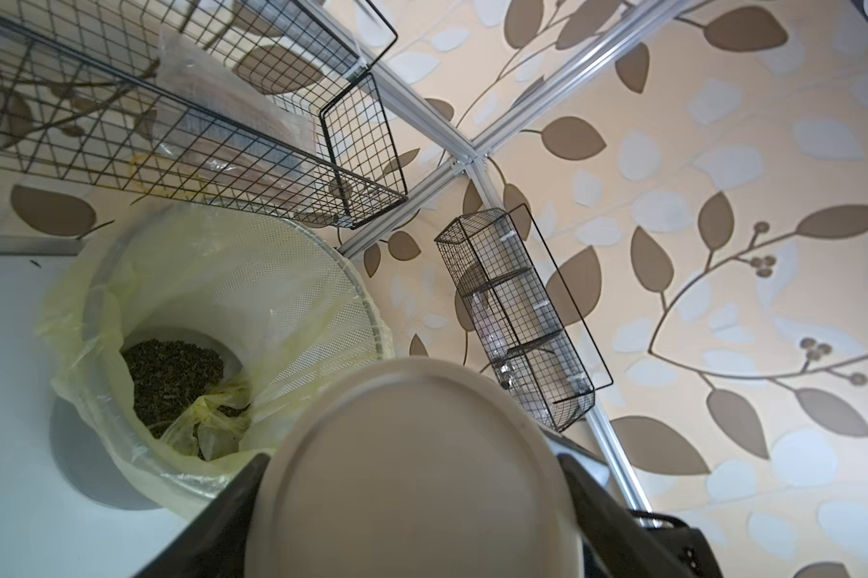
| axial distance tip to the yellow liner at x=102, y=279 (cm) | 12.5 |
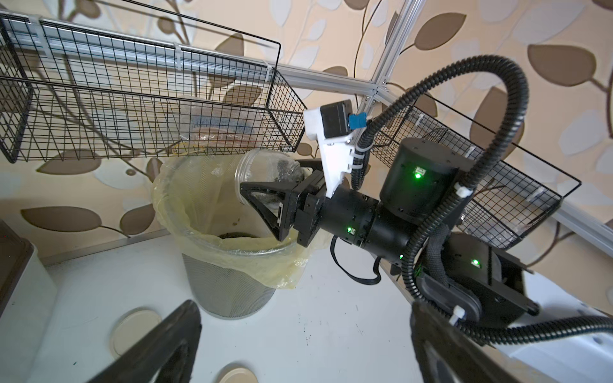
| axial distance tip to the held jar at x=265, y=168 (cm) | 20.0 |
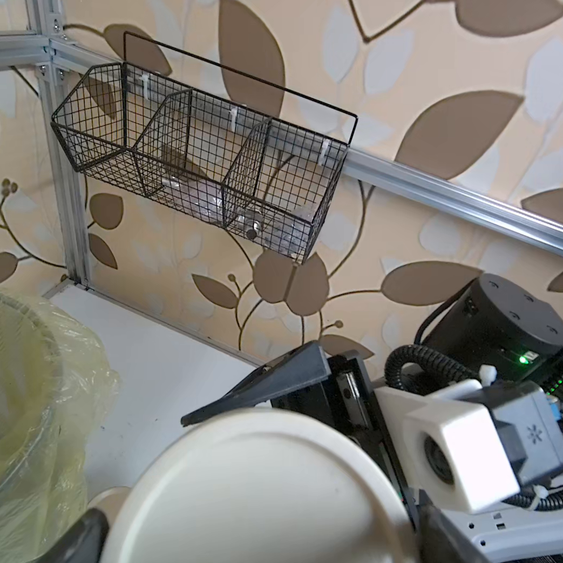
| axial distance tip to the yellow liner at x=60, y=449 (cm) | 15.2 |
